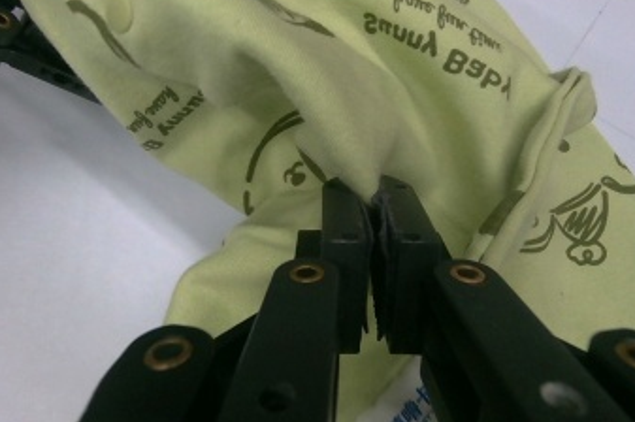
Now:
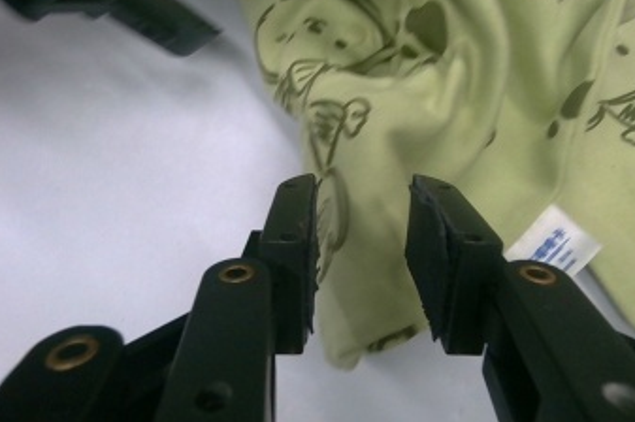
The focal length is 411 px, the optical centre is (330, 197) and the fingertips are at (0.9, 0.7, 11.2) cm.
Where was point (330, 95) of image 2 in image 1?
[181, 319]
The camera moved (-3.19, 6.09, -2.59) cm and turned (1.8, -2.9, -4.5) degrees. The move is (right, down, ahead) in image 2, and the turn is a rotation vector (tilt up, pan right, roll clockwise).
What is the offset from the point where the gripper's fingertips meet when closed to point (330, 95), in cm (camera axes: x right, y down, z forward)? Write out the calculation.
Match in image 1: (181, 319)
Lens distortion: small
Without the rotation = (181, 319) rotated by (-1.8, 2.9, 4.5) degrees = (193, 320)
Parallax in y = 320 - 95 = 225 px
Pixels from centre = 320 - 197 = 123 px
Depth = (focal length · move down - pixels from centre · move ahead) / parallax = (411 · 6.09 - 123 · (-2.59)) / 225 = (2502.99 - (-318.57)) / 225 = 2821.56 / 225 = 12.5 cm
Right of the camera = (x - centre x) · depth / focal length = (330 - 330) · 12.5 / 411 = 0.0 cm
Down from the camera = (y - centre y) · depth / focal length = (95 - 197) · 12.5 / 411 = -3.1 cm
From the fingertips = (right, down, depth) - fingertips = (0.0, -3.1, 12.5) - (0.9, 0.7, 11.2) = (-0.9, -3.8, 1.3) cm
Is that point where the fingertips would close? no
